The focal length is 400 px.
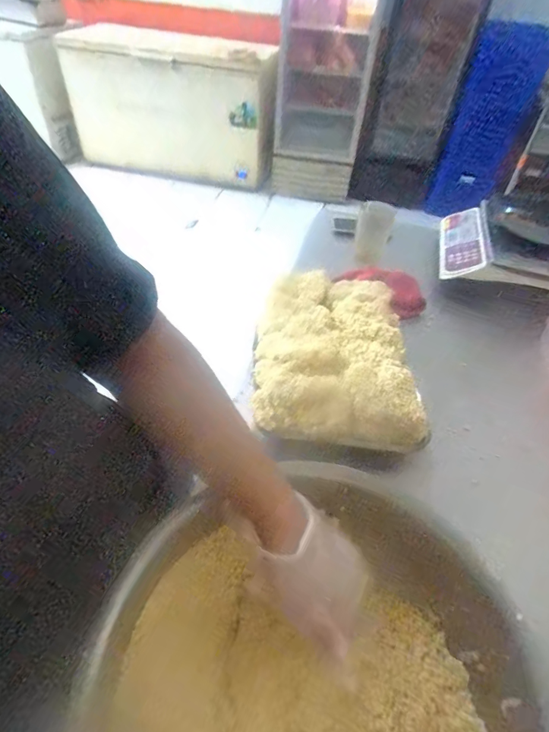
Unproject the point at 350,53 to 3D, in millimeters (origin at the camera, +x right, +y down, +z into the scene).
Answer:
(389, -1608, 2039)

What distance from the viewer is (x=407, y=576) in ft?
1.409

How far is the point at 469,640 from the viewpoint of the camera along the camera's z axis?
1.286 ft

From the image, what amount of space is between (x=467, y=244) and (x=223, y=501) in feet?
2.894

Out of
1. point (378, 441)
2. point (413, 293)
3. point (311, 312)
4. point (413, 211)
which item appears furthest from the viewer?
point (413, 211)

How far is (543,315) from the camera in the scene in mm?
868

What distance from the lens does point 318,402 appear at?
58.1 cm

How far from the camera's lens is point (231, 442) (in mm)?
409

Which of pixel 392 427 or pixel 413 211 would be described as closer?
pixel 392 427

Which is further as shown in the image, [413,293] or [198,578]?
[413,293]

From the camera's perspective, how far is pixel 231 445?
40.9cm

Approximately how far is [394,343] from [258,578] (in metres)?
0.418

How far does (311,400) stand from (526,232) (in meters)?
0.694

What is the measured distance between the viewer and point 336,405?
0.582 metres

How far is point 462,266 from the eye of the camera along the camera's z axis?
3.109 feet

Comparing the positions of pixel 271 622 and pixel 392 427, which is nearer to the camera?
pixel 271 622

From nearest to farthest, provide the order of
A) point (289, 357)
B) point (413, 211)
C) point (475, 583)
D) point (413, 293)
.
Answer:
point (475, 583) → point (289, 357) → point (413, 293) → point (413, 211)

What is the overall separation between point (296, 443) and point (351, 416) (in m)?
0.089

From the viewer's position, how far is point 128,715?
340mm

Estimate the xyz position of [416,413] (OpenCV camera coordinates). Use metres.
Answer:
(0.208, 0.070, 0.580)

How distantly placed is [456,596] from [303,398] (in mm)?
295

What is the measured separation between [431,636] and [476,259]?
809 millimetres

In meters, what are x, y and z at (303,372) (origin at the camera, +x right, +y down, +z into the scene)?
(0.045, 0.011, 0.622)
